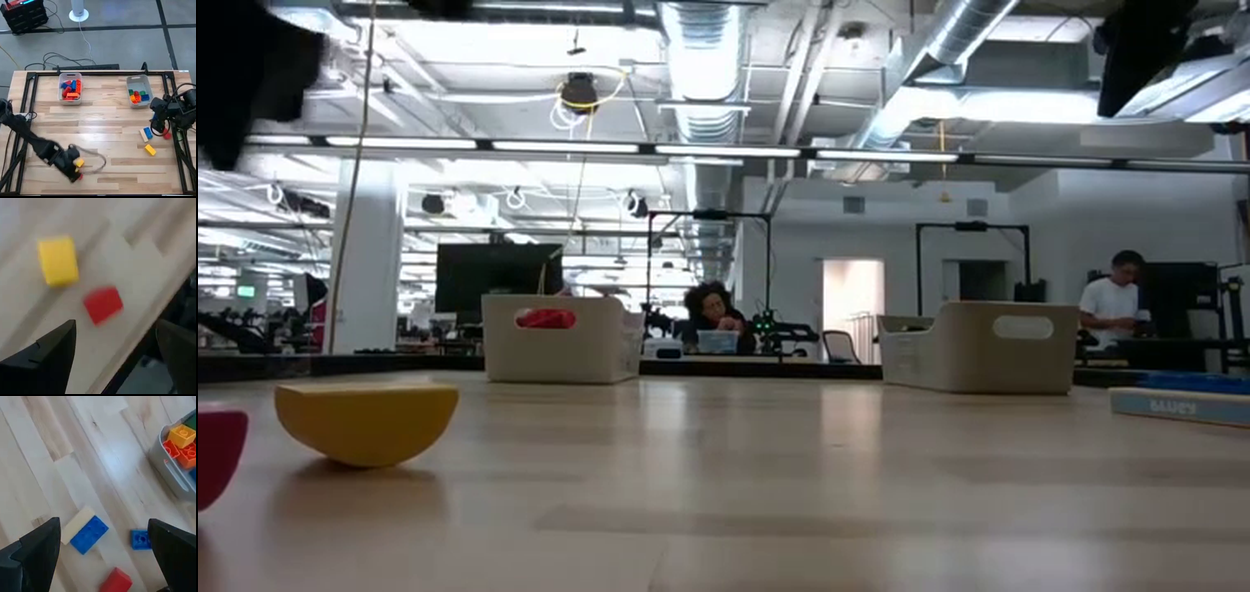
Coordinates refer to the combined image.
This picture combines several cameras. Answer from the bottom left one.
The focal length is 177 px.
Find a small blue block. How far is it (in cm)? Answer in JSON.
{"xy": [141, 538], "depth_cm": 30.0}
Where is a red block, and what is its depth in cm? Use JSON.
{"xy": [115, 580], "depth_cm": 28.7}
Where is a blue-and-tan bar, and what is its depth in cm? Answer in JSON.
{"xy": [86, 531], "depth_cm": 30.3}
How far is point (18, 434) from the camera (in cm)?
33.7
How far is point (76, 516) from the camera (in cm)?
31.1
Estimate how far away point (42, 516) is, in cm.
32.6
